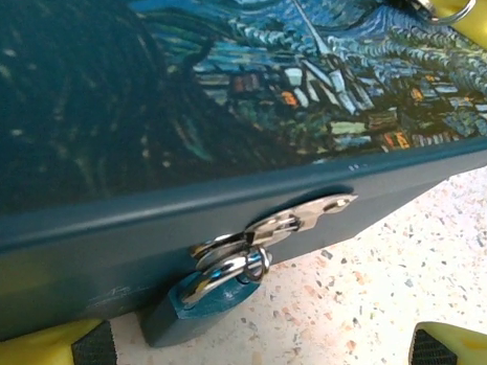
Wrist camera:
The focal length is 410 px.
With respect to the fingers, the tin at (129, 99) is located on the left.
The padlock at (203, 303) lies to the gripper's left.
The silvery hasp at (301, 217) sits 36 mm from the gripper's fingertips.
